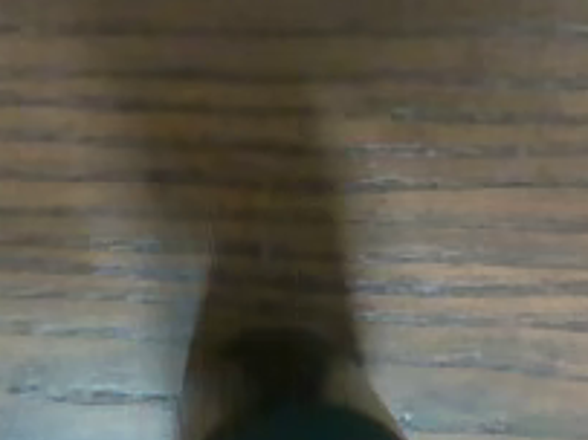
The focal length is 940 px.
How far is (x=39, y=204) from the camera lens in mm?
157

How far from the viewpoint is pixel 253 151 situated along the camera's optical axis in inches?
6.29

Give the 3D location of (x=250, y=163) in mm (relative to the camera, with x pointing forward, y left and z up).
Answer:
(160, 8, 9)

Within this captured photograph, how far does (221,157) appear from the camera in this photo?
0.522ft

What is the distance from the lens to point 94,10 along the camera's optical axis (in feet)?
0.511

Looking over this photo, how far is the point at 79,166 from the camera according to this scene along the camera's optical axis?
157mm

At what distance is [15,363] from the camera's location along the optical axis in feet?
0.520

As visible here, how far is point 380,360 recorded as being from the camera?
6.46 inches

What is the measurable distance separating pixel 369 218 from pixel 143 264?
3.9 centimetres

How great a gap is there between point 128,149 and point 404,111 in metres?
0.046

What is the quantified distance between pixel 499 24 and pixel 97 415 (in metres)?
0.094

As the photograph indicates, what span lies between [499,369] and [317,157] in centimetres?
4.9

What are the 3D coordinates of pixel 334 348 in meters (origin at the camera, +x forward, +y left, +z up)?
(0.163, -0.007, -0.023)

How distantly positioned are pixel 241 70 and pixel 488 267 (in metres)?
0.053

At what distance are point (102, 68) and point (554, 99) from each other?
0.075 m

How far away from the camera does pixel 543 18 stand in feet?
0.533

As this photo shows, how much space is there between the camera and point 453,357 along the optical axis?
0.542 feet

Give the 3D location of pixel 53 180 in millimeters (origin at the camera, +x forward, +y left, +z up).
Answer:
(157, 41, 6)
